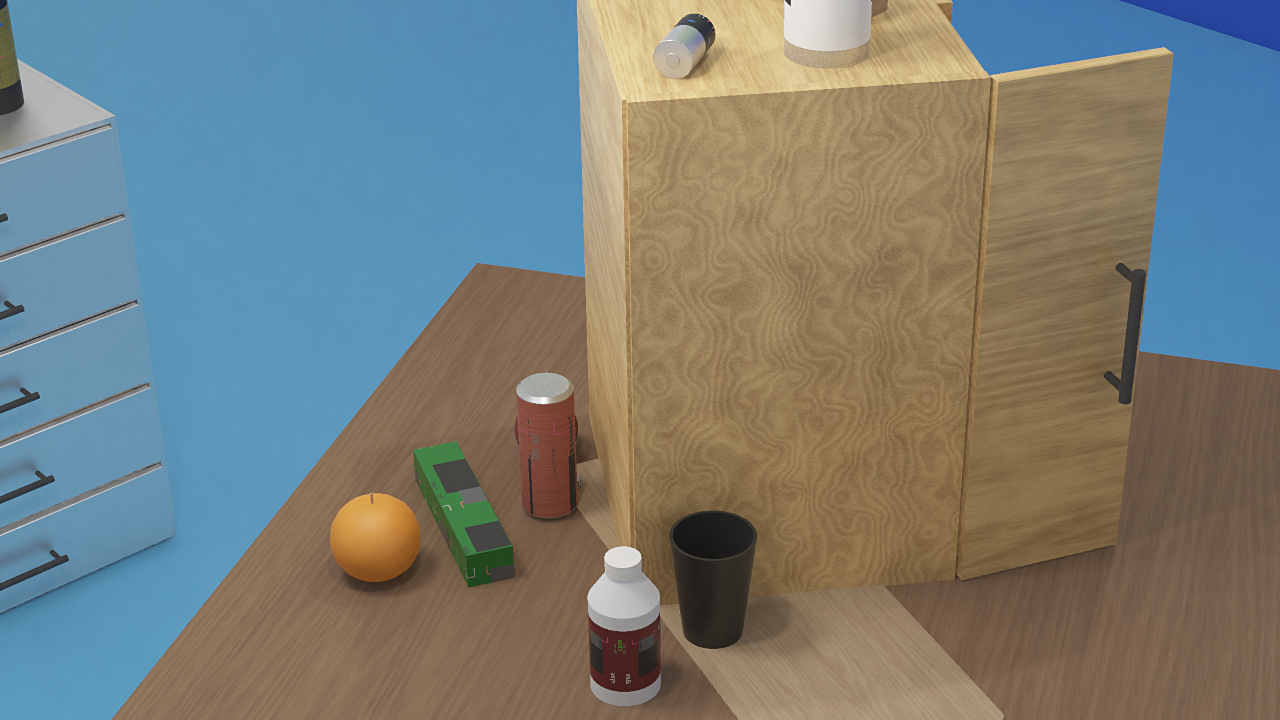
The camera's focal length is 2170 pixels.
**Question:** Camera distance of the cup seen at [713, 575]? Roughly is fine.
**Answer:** 1.8 m.

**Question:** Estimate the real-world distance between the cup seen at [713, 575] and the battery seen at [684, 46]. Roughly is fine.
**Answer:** 0.4 m.

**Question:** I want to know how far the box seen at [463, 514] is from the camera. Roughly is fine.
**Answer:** 2.0 m.

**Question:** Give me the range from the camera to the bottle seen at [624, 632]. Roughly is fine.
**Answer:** 1.8 m.

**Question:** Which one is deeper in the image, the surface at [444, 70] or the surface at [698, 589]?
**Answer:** The surface at [444, 70].

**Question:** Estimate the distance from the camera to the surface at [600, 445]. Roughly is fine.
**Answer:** 2.1 m.

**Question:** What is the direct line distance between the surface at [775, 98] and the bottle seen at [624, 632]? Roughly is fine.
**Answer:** 0.4 m.

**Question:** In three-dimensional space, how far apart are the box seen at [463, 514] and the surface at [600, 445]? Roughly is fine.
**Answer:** 0.2 m.

